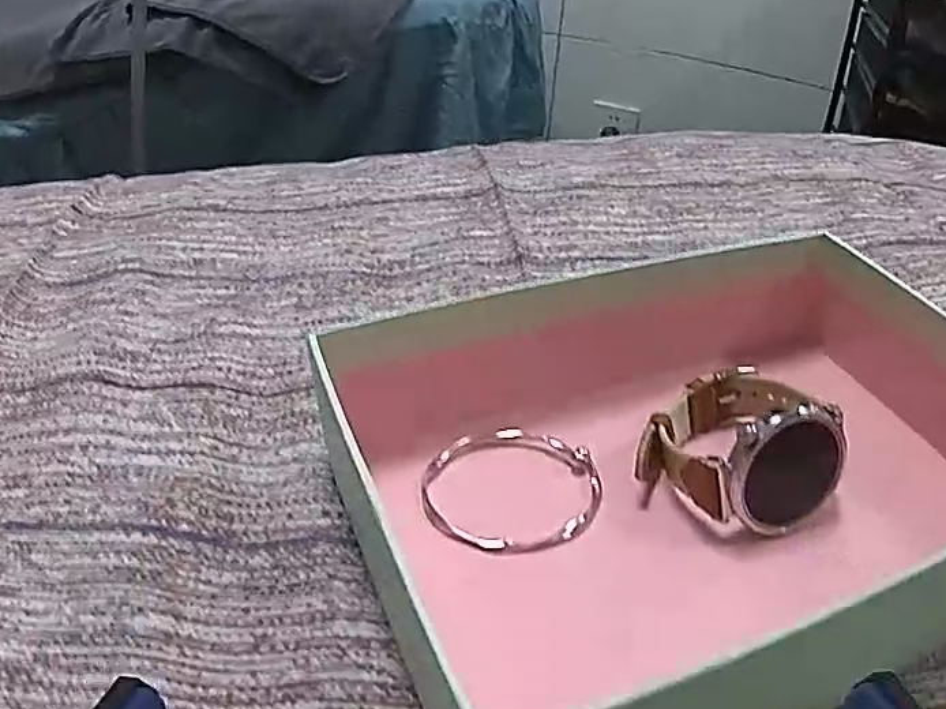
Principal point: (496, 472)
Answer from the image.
pos of the tan-strapped watch relative to cam, x right, y down, z forward, in mm
Answer: (82, 6, 230)
